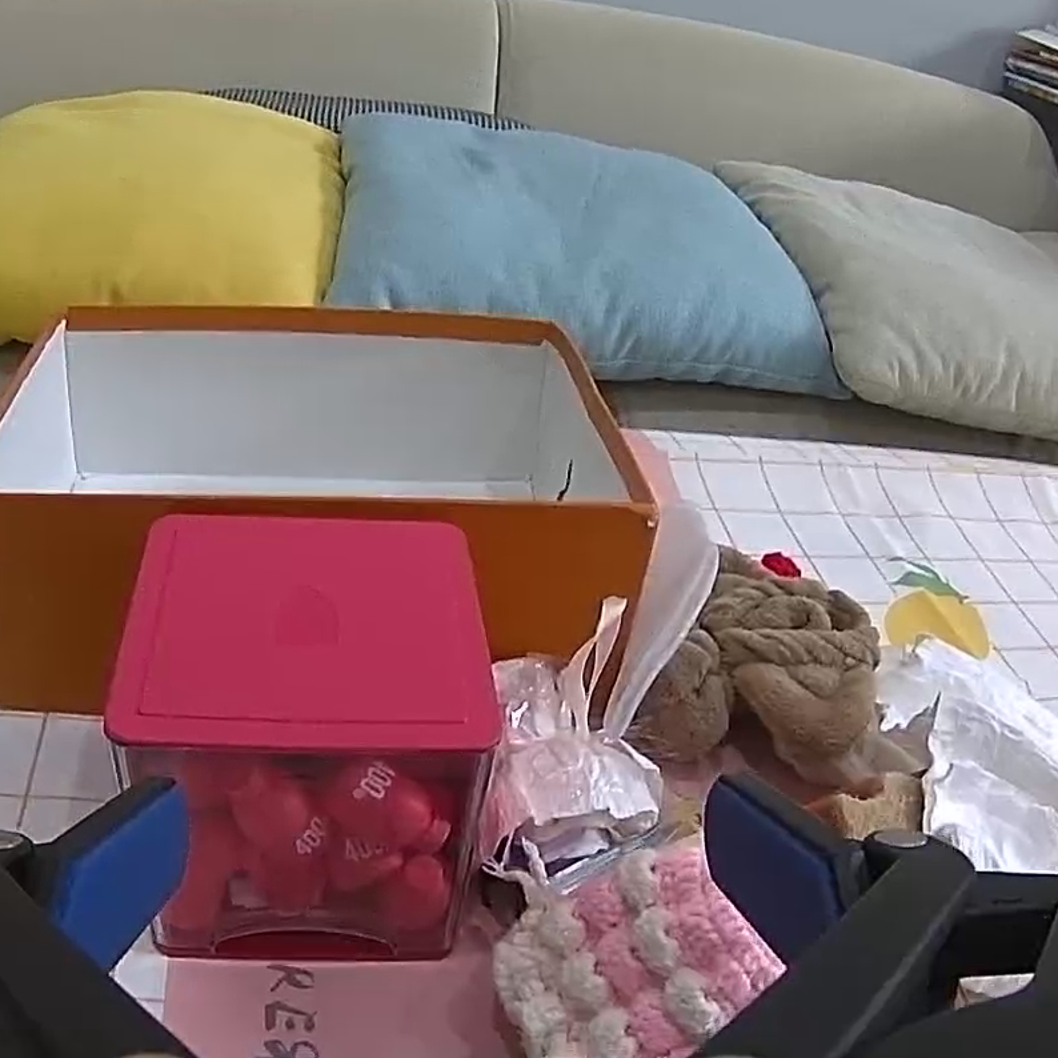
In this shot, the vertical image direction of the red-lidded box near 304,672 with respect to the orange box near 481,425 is down.
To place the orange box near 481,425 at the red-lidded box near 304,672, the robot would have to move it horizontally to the left in the image.
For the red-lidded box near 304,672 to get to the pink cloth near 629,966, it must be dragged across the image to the right.
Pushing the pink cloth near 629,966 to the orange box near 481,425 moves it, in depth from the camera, farther
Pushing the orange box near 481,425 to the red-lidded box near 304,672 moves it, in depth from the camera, closer
